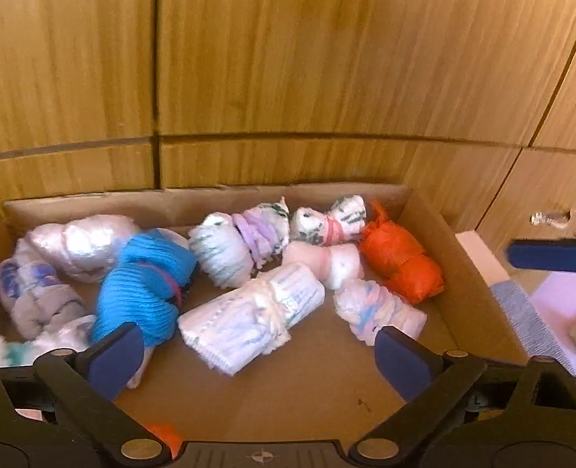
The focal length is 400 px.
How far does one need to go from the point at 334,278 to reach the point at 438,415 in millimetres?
183

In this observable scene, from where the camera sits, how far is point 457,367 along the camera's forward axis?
92 mm

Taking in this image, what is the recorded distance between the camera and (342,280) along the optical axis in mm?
254

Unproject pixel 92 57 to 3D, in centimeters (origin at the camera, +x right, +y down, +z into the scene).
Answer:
(-9.3, -8.6, 16.5)

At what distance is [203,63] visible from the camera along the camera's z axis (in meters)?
0.189

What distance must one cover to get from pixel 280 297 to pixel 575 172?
410 mm

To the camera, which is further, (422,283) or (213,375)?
(422,283)

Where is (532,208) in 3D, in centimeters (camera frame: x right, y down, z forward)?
(29.1, -3.0, 41.8)

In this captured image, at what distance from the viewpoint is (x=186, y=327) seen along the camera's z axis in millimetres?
199

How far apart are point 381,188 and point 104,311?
20.9 cm

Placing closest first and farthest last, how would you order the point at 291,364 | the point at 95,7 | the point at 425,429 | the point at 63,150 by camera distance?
the point at 425,429 < the point at 95,7 < the point at 63,150 < the point at 291,364

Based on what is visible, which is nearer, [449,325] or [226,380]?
[226,380]

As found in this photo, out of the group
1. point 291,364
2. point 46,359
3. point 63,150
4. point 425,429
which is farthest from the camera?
point 291,364

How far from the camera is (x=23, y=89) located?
0.527 ft

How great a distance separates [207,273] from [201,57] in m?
0.134

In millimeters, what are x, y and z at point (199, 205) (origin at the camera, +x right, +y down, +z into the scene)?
(-56, -18, 255)

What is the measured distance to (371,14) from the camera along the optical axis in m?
0.194

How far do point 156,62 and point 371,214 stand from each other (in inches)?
7.41

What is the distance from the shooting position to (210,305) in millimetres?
211

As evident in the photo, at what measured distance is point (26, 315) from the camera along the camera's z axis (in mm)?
186

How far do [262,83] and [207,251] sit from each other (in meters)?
0.101

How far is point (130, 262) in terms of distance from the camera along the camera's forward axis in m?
0.214
